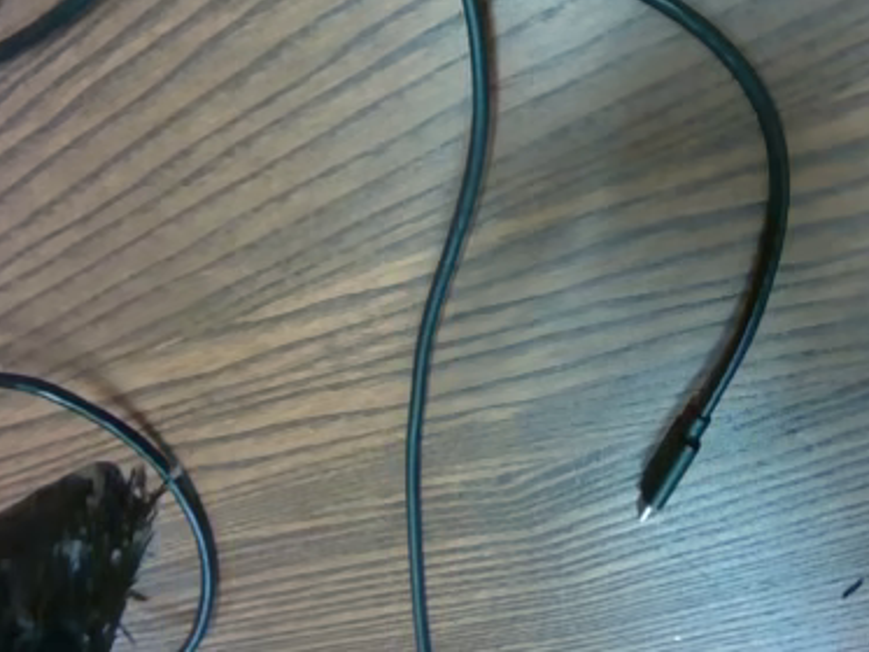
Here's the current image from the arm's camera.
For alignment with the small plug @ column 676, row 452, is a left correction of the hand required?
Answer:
No
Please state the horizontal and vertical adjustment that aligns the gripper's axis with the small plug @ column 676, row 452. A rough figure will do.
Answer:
4 cm to the right / 7 cm down
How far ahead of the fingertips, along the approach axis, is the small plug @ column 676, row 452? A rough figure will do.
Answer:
Around 9 cm
